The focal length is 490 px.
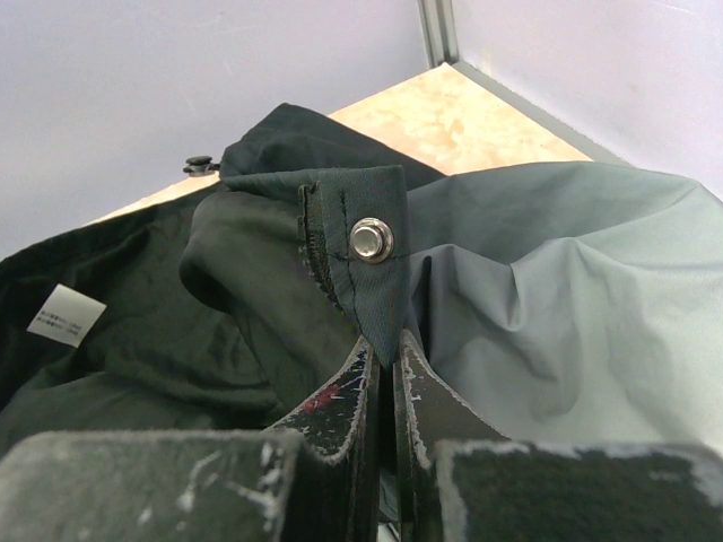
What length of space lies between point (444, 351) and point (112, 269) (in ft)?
1.009

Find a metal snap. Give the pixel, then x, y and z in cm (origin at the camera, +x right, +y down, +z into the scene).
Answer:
(372, 239), at (0.3, -0.7, 11.2)

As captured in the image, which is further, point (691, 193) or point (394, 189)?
point (691, 193)

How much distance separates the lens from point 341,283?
11.6cm

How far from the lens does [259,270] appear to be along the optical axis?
0.623ft

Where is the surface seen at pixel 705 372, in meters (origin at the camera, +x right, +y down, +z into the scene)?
(0.146, 0.043, 0.193)

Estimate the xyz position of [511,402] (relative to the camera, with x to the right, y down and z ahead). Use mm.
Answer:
(76, 67, 240)

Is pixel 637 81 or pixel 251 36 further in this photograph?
pixel 251 36

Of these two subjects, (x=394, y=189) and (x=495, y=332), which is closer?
(x=394, y=189)

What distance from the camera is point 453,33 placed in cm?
59.3

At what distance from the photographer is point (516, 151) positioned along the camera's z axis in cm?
43.0

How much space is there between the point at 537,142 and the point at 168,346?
1.149 ft

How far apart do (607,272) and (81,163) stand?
55.2 cm

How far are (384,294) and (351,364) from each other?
0.059 ft

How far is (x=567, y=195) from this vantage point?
28.2 centimetres

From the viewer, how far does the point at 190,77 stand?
548 millimetres

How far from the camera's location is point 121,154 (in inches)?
22.45

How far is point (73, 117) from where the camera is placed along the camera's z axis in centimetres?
53.3
